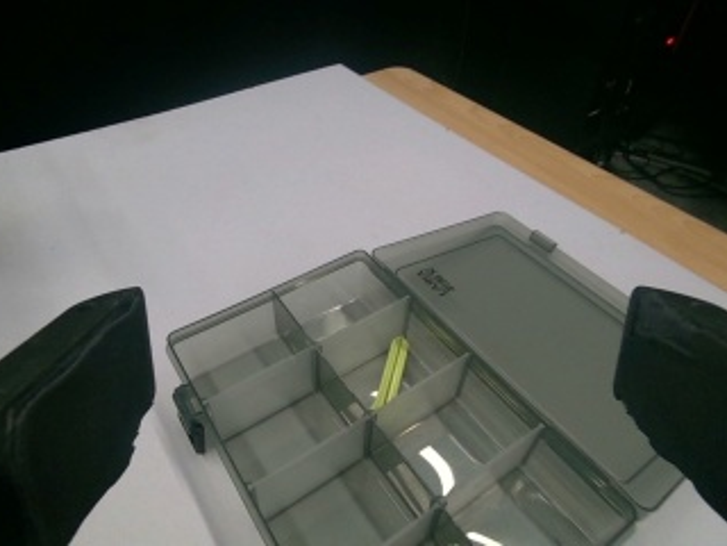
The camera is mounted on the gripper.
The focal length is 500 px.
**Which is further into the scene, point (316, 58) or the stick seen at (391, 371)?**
Point (316, 58).

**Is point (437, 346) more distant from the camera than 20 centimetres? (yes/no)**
Yes.

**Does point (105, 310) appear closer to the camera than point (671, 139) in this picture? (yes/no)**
Yes.

